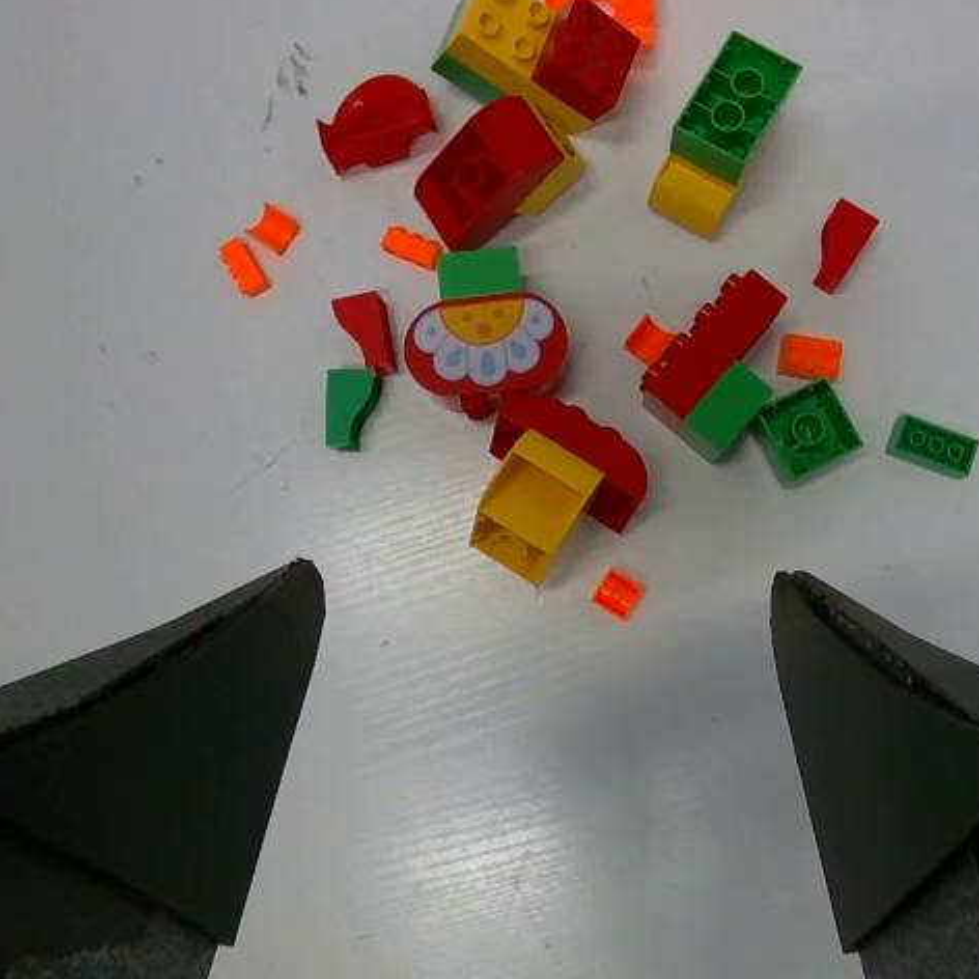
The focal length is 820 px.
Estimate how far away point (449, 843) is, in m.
0.322
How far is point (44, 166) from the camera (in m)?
0.359
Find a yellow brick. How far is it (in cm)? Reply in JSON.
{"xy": [687, 196], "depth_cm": 33.3}
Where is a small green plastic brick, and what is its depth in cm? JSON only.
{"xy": [917, 440], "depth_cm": 32.9}
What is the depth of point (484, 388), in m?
0.313
